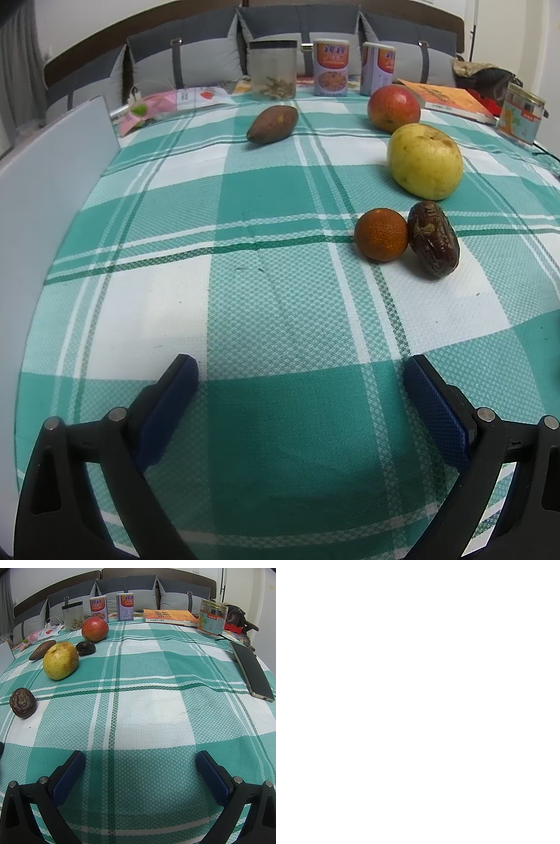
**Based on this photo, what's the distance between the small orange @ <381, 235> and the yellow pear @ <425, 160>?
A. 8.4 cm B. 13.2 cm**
A

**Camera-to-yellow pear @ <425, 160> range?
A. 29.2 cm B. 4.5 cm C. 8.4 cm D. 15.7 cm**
D

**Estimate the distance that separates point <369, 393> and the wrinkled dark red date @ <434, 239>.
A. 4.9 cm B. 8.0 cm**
B

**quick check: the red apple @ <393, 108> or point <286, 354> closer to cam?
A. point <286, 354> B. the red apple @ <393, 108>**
A

